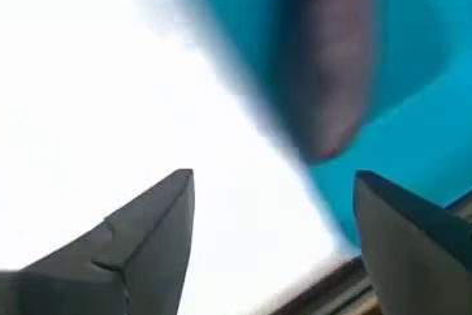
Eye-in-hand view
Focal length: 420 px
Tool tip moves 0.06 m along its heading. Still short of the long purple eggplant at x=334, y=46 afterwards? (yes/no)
Yes.
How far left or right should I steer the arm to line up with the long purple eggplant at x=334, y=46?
Right 3.1 cm.
